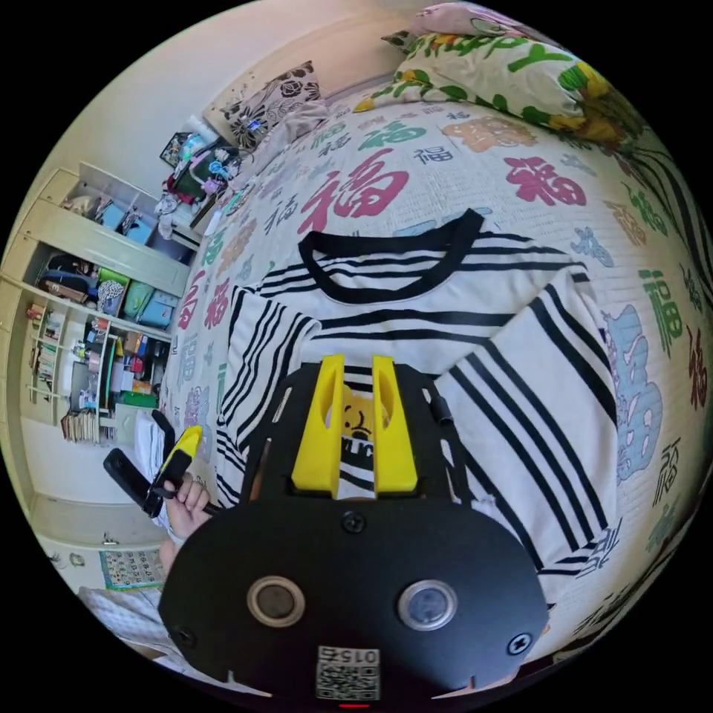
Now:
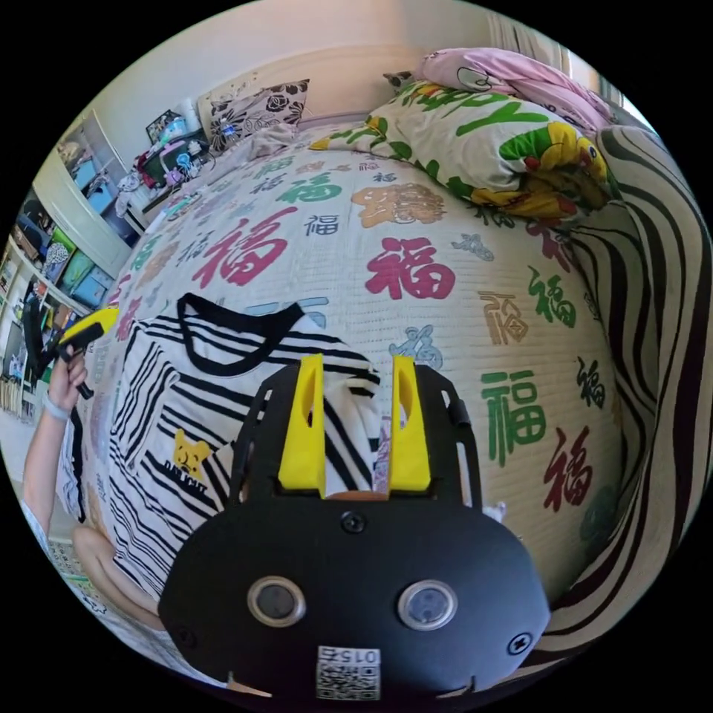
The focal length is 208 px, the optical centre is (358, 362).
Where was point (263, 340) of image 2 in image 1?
[441, 254]
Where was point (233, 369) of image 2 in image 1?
[411, 290]
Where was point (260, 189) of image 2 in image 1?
[328, 150]
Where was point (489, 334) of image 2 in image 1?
[627, 237]
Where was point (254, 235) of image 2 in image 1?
[357, 177]
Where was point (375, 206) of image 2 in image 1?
[472, 136]
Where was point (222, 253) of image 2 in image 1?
[326, 201]
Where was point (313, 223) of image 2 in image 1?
[421, 154]
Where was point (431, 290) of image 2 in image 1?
[573, 198]
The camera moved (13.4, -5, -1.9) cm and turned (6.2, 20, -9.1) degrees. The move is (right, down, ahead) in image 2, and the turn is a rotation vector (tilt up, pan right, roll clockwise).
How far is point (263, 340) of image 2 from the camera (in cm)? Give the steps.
Same point in image 1: (441, 254)
Lens distortion: too large to triangulate
Depth by eye ≈ 22.1 cm
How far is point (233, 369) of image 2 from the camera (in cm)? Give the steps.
Same point in image 1: (411, 290)
Lens distortion: too large to triangulate
Depth by eye ≈ 21.2 cm
